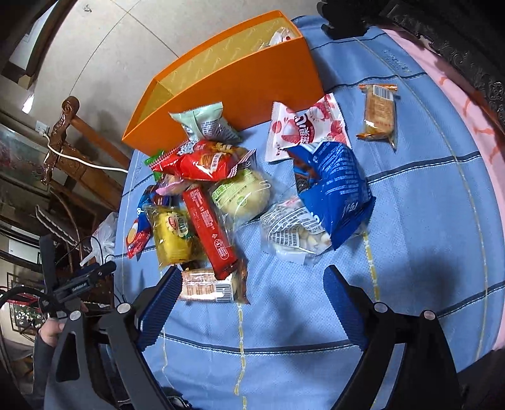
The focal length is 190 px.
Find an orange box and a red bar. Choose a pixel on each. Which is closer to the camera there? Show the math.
Orange box: at (240, 79), depth: about 19.6 cm
Red bar: at (208, 230), depth: about 21.9 cm
Depths: 19.6 < 21.9
Closer: orange box
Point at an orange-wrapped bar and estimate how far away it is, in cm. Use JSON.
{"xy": [378, 113], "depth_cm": 17.2}
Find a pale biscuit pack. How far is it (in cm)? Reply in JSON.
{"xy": [205, 287], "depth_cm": 20.6}
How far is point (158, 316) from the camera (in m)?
0.08
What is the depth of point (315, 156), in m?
0.15
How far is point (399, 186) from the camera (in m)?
0.17
